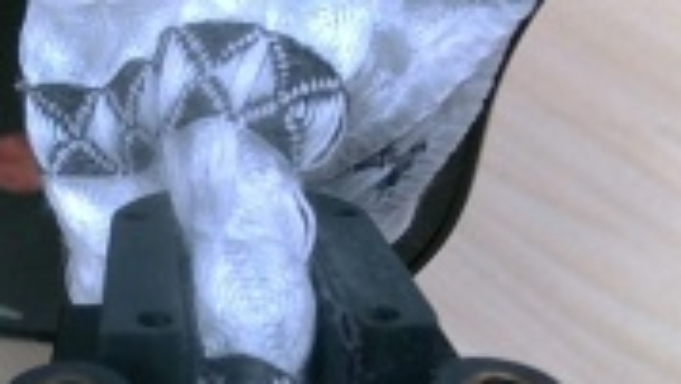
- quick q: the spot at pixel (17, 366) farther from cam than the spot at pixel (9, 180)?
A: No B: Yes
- B
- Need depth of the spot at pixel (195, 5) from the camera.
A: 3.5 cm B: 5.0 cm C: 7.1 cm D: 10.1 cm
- D
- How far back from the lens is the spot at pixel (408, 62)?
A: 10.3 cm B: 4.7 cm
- A
